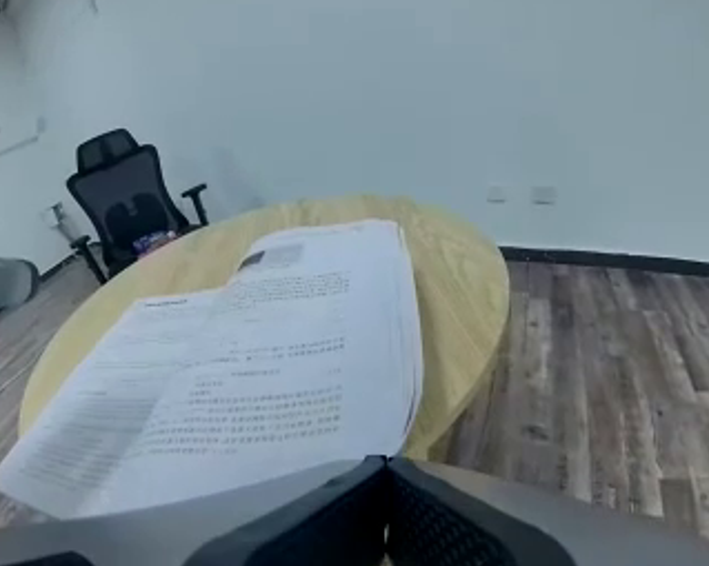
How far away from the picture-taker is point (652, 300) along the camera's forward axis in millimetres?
1129

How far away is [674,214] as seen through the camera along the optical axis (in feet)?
3.671

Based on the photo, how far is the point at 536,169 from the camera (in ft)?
4.374

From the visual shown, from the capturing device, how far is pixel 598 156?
3.867 ft

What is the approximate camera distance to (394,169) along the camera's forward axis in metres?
1.638

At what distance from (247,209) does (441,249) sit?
204.8 cm

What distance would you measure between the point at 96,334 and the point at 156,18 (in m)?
2.347

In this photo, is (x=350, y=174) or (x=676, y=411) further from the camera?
(x=350, y=174)

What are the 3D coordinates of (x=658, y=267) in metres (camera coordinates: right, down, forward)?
(1.460, -0.093, 1.250)

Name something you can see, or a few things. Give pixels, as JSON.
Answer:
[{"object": "book", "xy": [245, 360]}]

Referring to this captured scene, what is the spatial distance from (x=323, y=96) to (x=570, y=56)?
1134 mm

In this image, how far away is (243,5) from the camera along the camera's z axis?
57.24 inches

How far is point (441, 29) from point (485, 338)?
148.6 cm

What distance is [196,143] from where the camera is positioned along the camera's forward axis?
206.8cm

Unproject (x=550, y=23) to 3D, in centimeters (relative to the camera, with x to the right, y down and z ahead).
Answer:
(73.4, -103.2, 100.0)

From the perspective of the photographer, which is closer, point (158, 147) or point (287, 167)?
point (287, 167)

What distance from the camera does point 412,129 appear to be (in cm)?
148.9

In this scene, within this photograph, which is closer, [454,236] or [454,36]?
[454,236]
